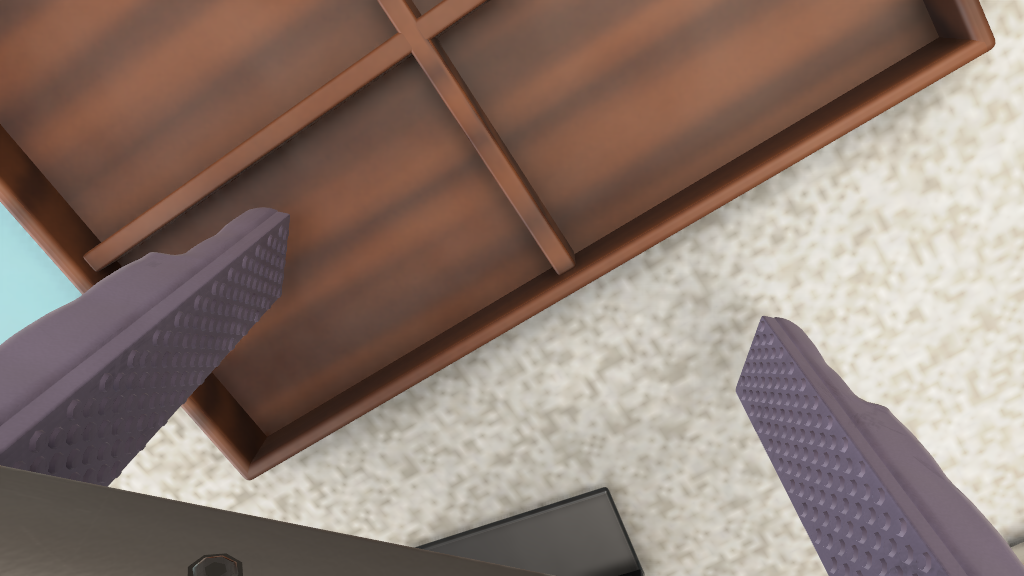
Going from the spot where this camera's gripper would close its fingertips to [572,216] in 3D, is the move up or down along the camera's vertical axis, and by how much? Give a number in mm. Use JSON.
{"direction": "up", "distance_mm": 25}

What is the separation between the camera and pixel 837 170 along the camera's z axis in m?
0.218

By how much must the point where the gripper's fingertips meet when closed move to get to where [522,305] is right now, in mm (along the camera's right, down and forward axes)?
(1, 0, 5)

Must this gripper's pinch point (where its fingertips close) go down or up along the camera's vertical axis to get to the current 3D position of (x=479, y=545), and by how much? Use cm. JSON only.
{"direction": "down", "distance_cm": 8.5}

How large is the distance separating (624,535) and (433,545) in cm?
6.6

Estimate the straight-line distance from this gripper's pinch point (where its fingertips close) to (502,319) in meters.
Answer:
0.009

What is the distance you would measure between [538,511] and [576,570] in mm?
28

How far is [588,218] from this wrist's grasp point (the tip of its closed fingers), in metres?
0.034

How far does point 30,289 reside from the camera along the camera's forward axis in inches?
9.29

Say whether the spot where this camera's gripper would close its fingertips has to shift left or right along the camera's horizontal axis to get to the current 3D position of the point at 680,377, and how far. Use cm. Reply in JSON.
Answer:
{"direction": "right", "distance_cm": 5.2}

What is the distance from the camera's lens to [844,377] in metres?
0.241

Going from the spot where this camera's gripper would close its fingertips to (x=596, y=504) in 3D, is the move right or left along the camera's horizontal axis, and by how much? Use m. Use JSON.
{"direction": "right", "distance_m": 0.026}

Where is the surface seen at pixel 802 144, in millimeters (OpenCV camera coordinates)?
(74, -37, 195)

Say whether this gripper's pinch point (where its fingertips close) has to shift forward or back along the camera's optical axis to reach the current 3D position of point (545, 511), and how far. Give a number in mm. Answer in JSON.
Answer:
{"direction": "forward", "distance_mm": 50}

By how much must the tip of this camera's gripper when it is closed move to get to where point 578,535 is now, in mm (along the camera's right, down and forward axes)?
(21, 81, 53)

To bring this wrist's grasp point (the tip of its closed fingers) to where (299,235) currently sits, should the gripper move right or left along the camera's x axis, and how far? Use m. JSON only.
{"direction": "left", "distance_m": 0.065}

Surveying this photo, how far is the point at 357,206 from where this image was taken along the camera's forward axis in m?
0.221

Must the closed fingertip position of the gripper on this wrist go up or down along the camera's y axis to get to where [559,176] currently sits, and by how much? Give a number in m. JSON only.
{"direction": "up", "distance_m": 0.036}

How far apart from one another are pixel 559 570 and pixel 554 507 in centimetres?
2.6

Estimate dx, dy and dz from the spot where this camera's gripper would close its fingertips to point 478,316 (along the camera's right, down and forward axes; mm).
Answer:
(-12, 4, 19)
